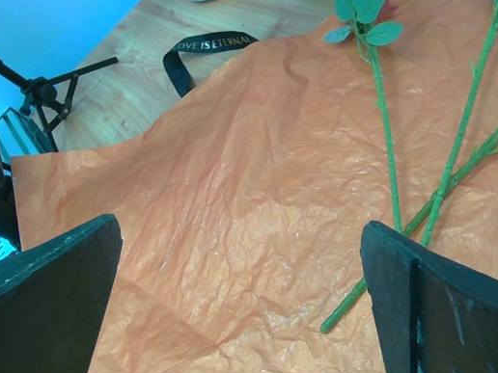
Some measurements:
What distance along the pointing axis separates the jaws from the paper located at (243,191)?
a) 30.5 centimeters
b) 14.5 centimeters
b
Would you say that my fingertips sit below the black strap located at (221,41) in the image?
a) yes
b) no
a
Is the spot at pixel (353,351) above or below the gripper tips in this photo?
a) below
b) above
a
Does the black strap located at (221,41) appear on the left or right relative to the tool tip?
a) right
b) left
b
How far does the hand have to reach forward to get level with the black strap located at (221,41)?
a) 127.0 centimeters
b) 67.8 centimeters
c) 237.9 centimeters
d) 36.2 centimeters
d
